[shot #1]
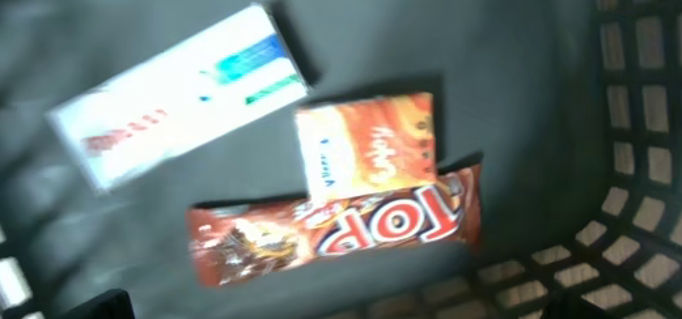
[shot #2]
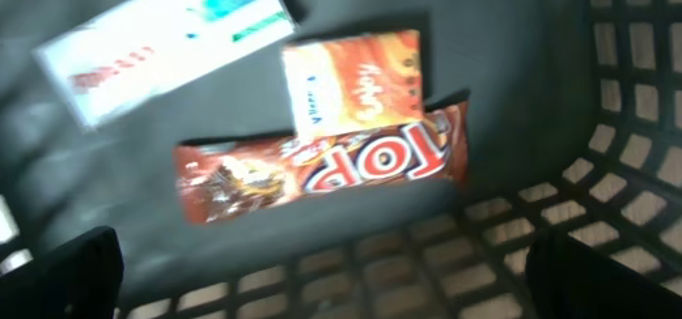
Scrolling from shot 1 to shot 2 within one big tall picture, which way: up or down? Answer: Down
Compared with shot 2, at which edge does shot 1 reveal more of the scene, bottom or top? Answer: Top
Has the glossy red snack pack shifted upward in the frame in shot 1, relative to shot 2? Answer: No
